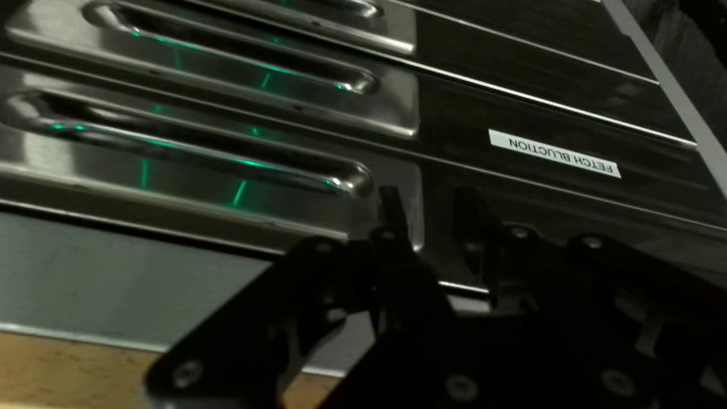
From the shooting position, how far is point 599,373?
7.1 centimetres

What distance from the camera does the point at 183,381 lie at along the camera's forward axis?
3.02 inches

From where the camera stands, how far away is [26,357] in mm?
139

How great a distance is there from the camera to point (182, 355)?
8.2 centimetres

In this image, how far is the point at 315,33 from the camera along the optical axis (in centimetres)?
26.5

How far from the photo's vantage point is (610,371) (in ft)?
0.24

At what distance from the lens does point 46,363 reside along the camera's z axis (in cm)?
14.0

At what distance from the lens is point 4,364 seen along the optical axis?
0.14m

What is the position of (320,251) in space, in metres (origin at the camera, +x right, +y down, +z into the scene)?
(-0.013, 0.013, 0.119)
